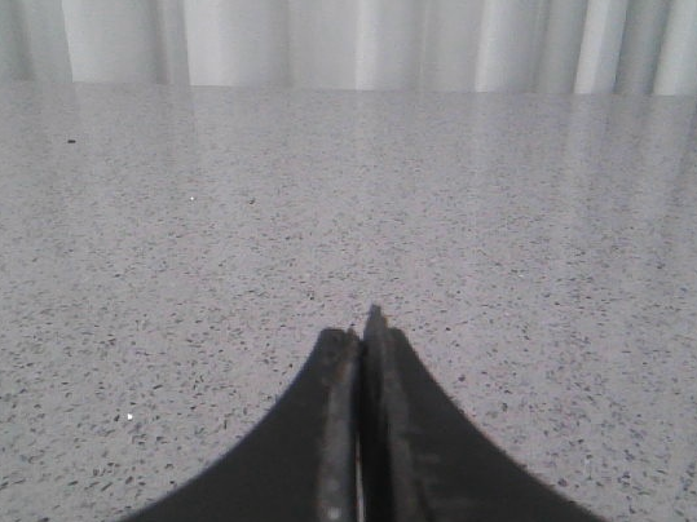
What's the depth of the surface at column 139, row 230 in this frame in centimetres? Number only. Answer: 35.7
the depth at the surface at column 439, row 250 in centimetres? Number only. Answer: 33.8
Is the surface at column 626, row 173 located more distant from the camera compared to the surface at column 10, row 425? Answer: Yes
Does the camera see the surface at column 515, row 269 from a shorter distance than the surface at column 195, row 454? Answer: No
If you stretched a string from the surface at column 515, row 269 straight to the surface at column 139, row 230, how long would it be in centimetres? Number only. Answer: 20.5
